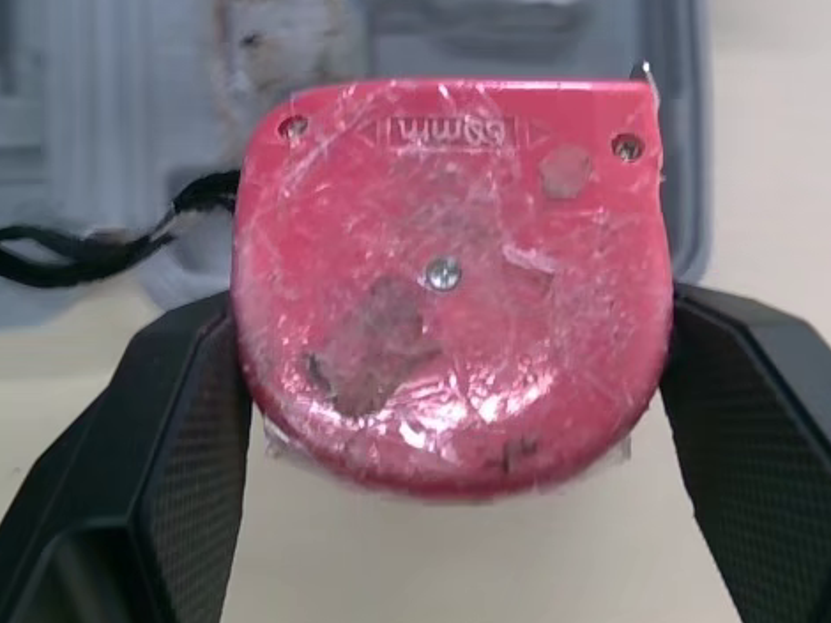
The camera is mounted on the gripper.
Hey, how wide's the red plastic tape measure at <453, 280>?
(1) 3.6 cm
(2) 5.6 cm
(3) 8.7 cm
2
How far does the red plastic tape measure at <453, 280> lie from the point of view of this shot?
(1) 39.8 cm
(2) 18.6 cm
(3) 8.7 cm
3
